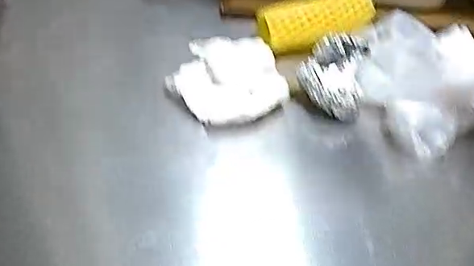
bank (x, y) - Not in view.
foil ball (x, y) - (x=331, y=74)
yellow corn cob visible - Yes.
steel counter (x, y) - (x=65, y=201)
